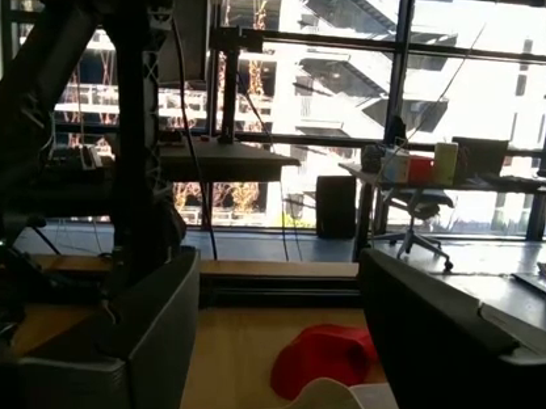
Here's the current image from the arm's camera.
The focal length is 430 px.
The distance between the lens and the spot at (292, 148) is 348.0 centimetres.
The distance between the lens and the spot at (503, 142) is 252.2 centimetres.
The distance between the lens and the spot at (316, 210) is 347.4 centimetres.
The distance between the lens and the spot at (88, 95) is 326.2 centimetres.
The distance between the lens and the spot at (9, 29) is 297.0 centimetres.
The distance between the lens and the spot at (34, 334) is 47.6 centimetres.
